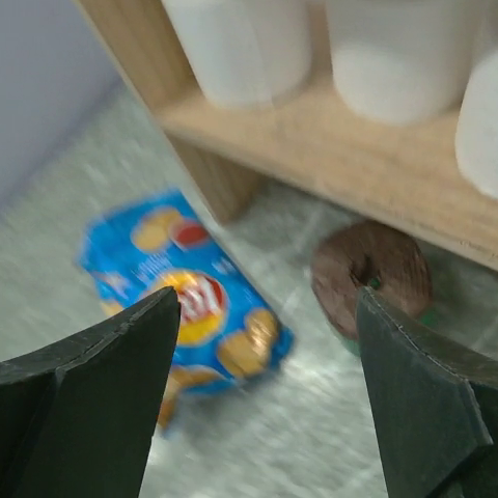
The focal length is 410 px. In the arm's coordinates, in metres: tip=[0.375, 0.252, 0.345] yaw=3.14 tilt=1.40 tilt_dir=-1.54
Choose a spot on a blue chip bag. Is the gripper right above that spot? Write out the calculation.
Blue chip bag: pixel (153, 244)
Where the gripper would land: (343, 417)
Offset right in the picture ≈ -0.223 m
Offset up in the picture ≈ 0.205 m
Picture right, in the arm's axes = (cos(yaw), sin(yaw)) = (cos(3.14), sin(3.14)) = (-1.000, 0.002)
Picture up, in the arm's axes = (-sin(yaw), cos(yaw)) = (-0.002, -1.000)
Move = offset right × picture right + offset up × picture up = -0.223 × (-1.000, 0.002) + 0.205 × (-0.002, -1.000) = (0.223, -0.205) m
New position = tip + move = (0.375, 0.252) + (0.223, -0.205) = (0.598, 0.047) m
Length of the move = √(0.223² + (-0.205)²) = 0.303 m
Lined up (within 0.02 m)? 0.303 ≥ 0.02, so no
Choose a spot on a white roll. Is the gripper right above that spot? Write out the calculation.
White roll: pixel (247, 47)
Where the gripper would land: (343, 417)
Offset right in the picture ≈ -0.032 m
Offset up in the picture ≈ 0.228 m
Picture right, in the arm's axes = (cos(yaw), sin(yaw)) = (cos(3.14), sin(3.14)) = (-1.000, 0.002)
Picture up, in the arm's axes = (-sin(yaw), cos(yaw)) = (-0.002, -1.000)
Move = offset right × picture right + offset up × picture up = -0.032 × (-1.000, 0.002) + 0.228 × (-0.002, -1.000) = (0.032, -0.228) m
New position = tip + move = (0.375, 0.252) + (0.032, -0.228) = (0.407, 0.024) m
Length of the move = √(0.032² + (-0.228)²) = 0.230 m
Lined up (within 0.02 m)? 0.230 ≥ 0.02, so no
